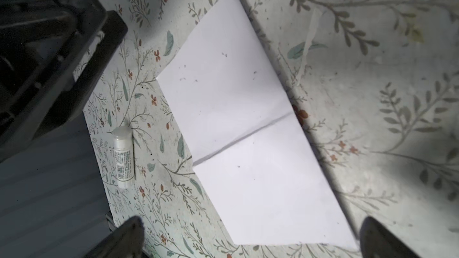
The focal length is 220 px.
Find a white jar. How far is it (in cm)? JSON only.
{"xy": [124, 147], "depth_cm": 32.4}
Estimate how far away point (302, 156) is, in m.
0.142
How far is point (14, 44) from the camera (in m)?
0.137
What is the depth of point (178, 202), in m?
0.278
